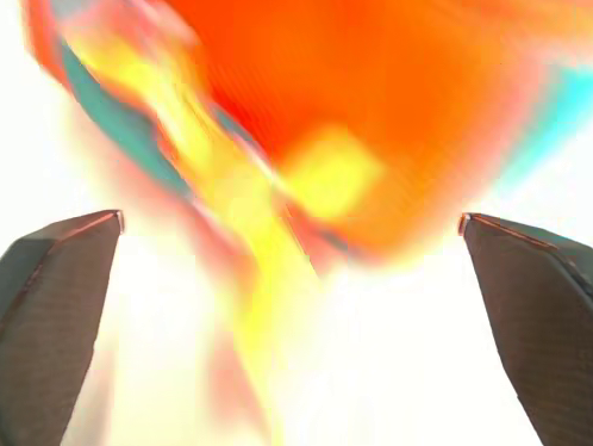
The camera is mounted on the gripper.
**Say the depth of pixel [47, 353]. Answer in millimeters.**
67 millimeters

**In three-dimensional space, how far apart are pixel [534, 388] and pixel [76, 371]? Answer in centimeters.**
8 centimeters

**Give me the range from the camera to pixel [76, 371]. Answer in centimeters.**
8 centimeters

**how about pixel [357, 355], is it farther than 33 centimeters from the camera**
No

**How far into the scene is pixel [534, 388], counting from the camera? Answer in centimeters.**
8 centimeters

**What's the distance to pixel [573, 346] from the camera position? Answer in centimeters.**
7 centimeters

